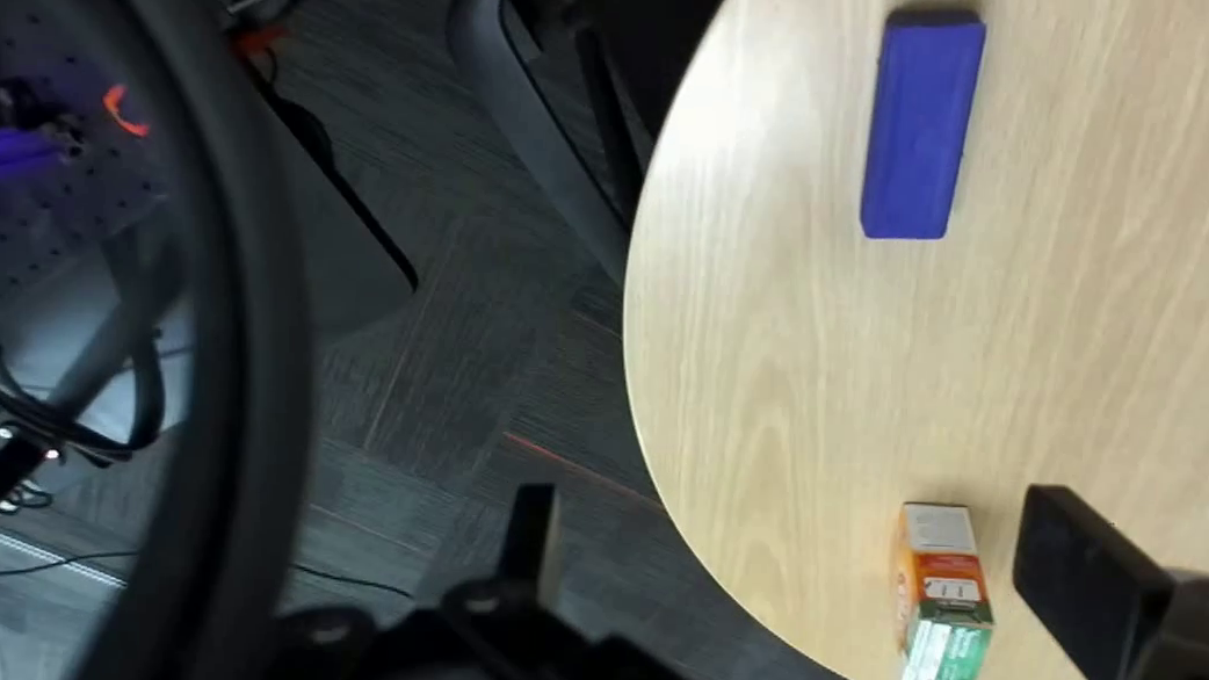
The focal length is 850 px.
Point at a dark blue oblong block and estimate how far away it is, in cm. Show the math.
Position in the image: (922, 127)
Edges: (871, 117), (965, 131)
Apparent size = √((965 - 871)² + (131 - 117)²) = 95 px
Real size ≈ 5.5 cm
Depth = focal length · real size / apparent size = 850 · 5.5 / 95 = 49.2 cm
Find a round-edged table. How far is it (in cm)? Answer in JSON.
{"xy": [760, 349], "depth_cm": 61.8}
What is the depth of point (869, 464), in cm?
67.1
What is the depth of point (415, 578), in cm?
197.8
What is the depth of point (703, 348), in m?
0.621
